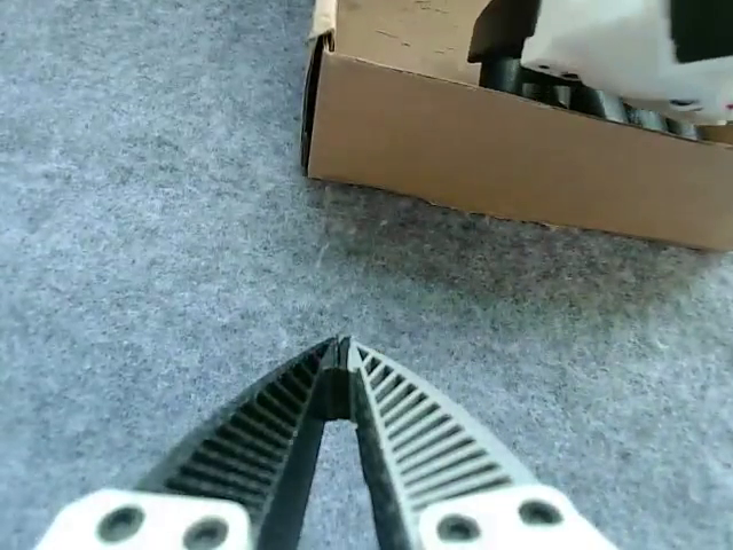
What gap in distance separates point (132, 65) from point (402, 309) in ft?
0.470

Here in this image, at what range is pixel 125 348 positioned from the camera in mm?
160

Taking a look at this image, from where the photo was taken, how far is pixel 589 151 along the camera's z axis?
0.161 meters

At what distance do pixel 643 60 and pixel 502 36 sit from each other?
0.057 m

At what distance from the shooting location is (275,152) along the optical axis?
0.653ft

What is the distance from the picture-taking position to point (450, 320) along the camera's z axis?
18.3 cm

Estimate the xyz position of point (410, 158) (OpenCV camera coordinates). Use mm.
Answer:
(15, -39, 174)

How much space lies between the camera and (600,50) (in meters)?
0.137

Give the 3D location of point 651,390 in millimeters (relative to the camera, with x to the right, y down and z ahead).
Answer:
(102, 41, 184)

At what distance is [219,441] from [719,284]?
0.207 m

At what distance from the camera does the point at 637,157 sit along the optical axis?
0.529ft

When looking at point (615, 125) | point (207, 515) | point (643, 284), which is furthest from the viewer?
point (643, 284)

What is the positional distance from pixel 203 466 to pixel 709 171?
0.170 m

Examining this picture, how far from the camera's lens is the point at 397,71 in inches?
5.57

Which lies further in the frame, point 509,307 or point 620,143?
point 509,307

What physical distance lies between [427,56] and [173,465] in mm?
206

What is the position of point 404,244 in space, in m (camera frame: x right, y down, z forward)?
(0.015, -0.011, 0.192)

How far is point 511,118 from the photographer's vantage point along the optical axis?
0.498 ft

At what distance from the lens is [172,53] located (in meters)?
0.211

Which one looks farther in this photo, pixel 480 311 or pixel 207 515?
pixel 480 311

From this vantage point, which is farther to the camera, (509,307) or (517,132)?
(509,307)

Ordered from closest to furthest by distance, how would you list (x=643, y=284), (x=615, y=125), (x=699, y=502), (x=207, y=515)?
1. (x=207, y=515)
2. (x=615, y=125)
3. (x=699, y=502)
4. (x=643, y=284)

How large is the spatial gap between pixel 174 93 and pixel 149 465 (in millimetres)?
137
